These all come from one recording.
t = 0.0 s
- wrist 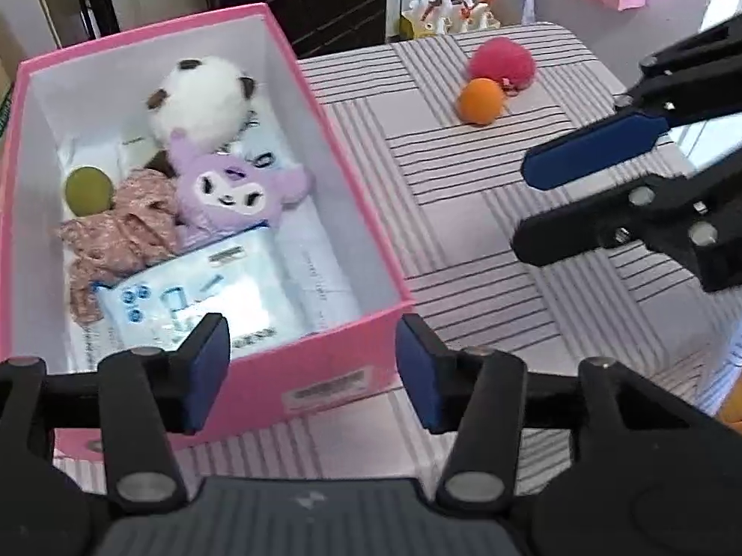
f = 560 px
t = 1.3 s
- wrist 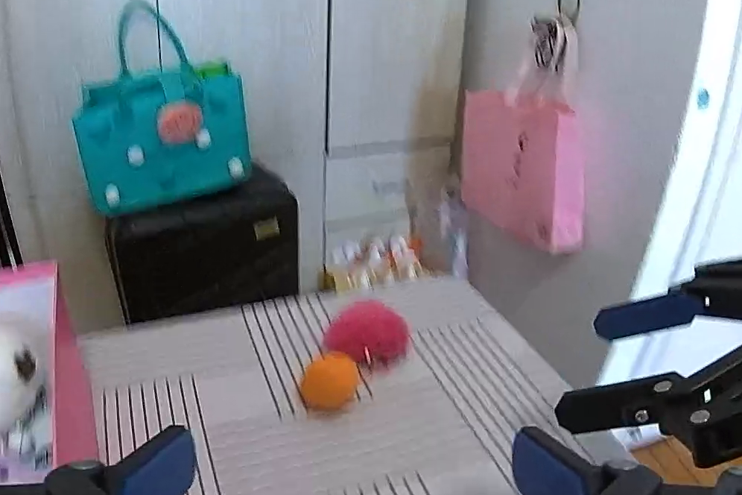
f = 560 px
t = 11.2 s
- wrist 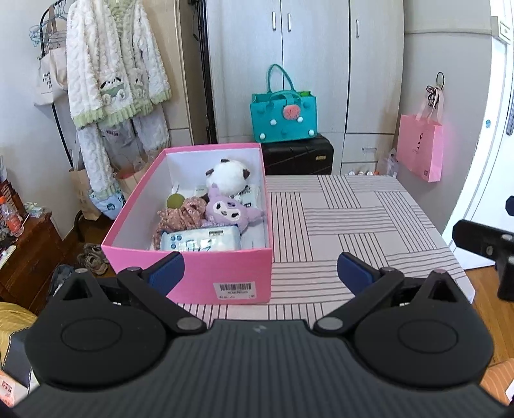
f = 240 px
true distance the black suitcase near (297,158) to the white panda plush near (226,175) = 703 millimeters
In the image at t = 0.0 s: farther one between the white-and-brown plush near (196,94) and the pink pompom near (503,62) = the pink pompom
